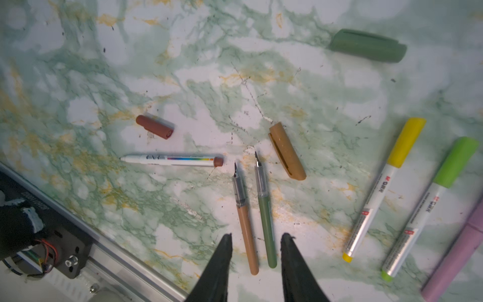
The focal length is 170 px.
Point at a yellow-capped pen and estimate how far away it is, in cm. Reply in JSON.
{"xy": [415, 124], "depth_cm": 13.9}
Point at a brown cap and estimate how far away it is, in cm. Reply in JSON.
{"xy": [282, 145], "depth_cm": 16.2}
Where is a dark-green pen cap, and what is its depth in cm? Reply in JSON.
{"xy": [373, 46], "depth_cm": 13.9}
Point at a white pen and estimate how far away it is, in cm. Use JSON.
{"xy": [148, 159], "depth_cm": 19.3}
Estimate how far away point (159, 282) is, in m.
0.23
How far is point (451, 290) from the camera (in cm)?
16.5
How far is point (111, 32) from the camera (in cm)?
18.9
